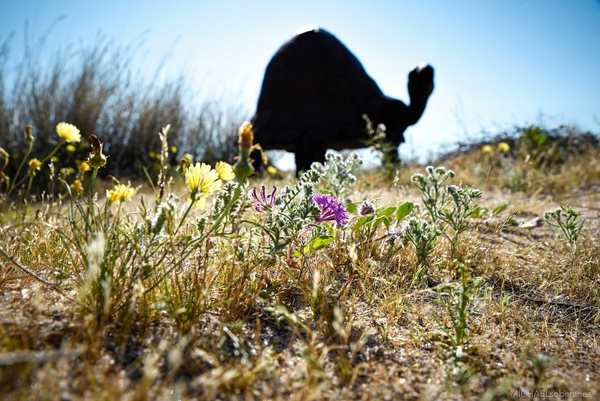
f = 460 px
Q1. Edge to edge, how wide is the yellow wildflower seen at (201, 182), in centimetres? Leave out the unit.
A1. 4

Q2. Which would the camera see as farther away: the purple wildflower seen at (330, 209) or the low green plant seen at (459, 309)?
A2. purple wildflower

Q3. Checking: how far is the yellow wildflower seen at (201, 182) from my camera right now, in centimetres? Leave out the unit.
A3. 38

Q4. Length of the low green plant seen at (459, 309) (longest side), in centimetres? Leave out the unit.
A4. 8

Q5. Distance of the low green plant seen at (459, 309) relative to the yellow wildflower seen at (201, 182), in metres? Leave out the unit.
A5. 0.24

